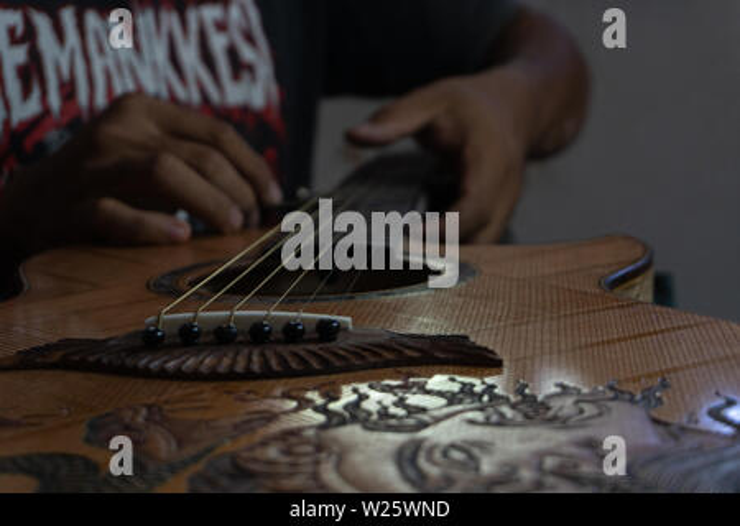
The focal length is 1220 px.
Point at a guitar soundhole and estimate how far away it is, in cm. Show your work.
Location: (305, 288)
Endpoints: (150, 281), (472, 272)
Size in the image = sqrt((472 - 150)^2 + (281 - 272)^2) = 322 px
Real size: about 12.0 cm
Depth = focal length * real size / size in the image = 1220 * 12.0 / 322 = 45.5 cm
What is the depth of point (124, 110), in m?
0.55
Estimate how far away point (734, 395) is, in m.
0.34
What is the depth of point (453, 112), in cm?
64.2
